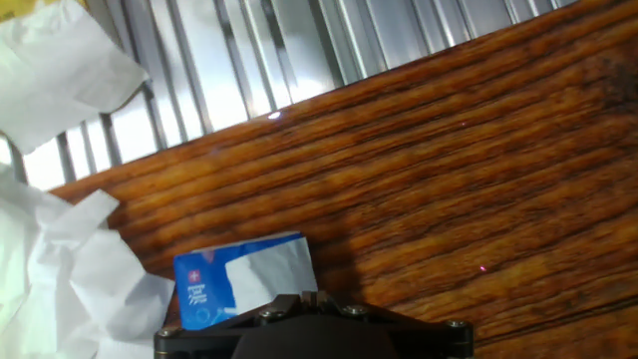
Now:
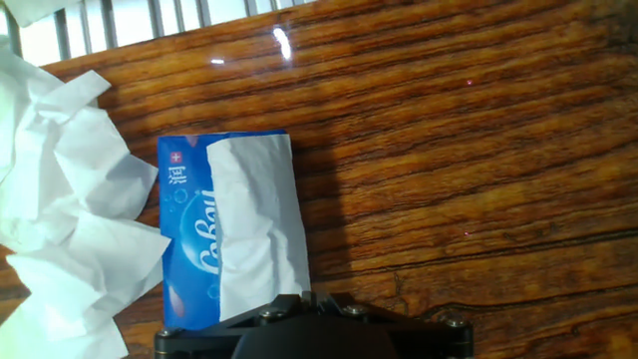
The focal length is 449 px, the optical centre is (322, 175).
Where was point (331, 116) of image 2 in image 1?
[342, 207]
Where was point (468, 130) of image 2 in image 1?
[480, 206]
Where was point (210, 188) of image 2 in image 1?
[233, 305]
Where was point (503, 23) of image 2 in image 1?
[500, 97]
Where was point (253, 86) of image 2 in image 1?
[261, 186]
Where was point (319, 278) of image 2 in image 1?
out of view
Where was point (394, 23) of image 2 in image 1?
[393, 109]
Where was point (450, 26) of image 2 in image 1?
[448, 106]
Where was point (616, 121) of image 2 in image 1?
[626, 180]
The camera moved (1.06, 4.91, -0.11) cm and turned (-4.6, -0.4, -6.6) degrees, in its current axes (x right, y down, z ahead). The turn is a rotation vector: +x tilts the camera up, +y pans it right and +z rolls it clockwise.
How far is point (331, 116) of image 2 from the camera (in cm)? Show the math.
Same point in image 1: (342, 207)
Lens distortion: small
With the camera's turn undone = (342, 207) rotated by (4.6, 0.4, 6.6) degrees = (343, 173)
Disparity in y = 173 - 116 = 57 px
Pixels from centre = 173 - 175 = -2 px
Depth = (focal length * move down - pixels from centre * move ahead) / disparity = (449 * 4.91 - (-2) * (-0.11)) / 57 = (2204.59 - 0.22) / 57 = 2204.37 / 57 = 38.7 cm
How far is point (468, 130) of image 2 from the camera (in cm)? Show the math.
Same point in image 1: (480, 206)
Lens distortion: small
With the camera's turn undone = (480, 206) rotated by (4.6, 0.4, 6.6) degrees = (480, 188)
Disparity in y = 188 - 130 = 58 px
Pixels from centre = 188 - 175 = 13 px
Depth = (focal length * move down - pixels from centre * move ahead) / disparity = (449 * 4.91 - 13 * (-0.11)) / 58 = (2204.59 - (-1.43)) / 58 = 2206.02 / 58 = 38.0 cm
